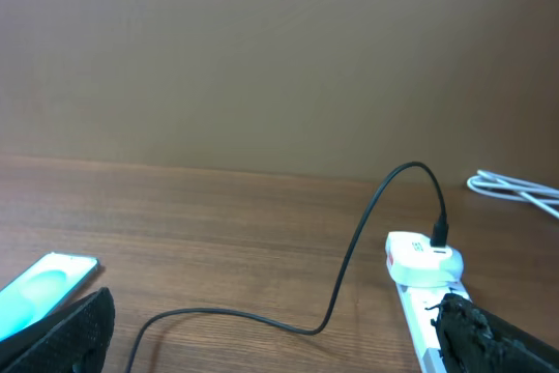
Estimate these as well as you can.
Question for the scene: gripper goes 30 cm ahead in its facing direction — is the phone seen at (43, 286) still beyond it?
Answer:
no
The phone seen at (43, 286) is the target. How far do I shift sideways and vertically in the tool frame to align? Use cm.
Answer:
24.0 cm to the left / 16.5 cm down
